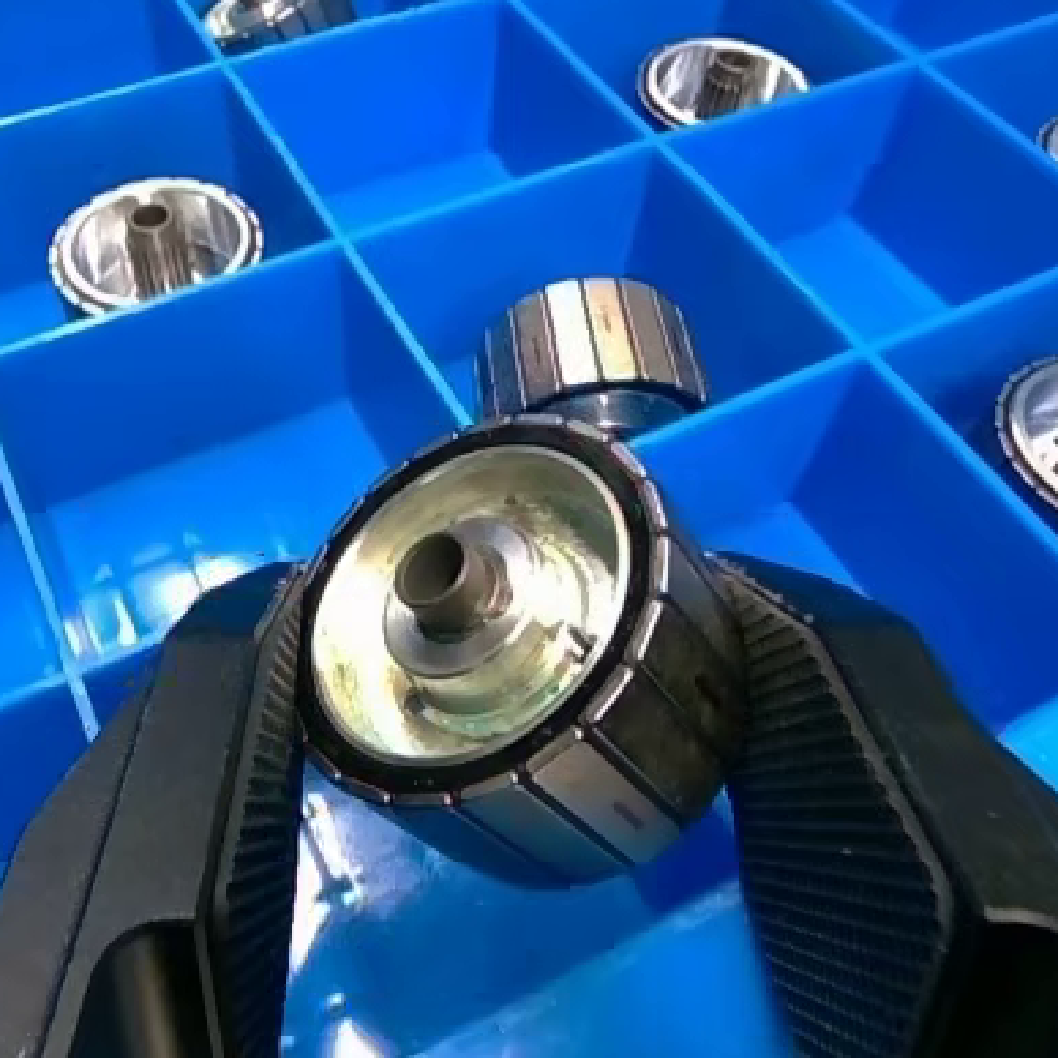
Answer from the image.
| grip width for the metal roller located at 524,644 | 37 millimeters. |
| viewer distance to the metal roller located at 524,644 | 80 millimeters. |
